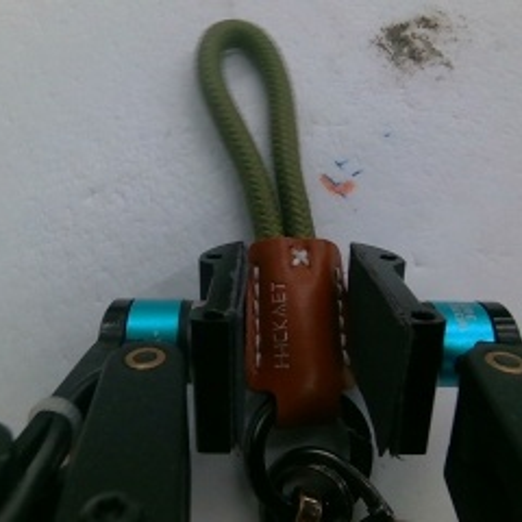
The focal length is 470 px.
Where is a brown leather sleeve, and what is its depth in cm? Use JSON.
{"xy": [294, 288], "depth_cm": 9.1}
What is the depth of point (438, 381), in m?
0.08
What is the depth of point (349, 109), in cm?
13.1
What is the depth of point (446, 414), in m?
0.09
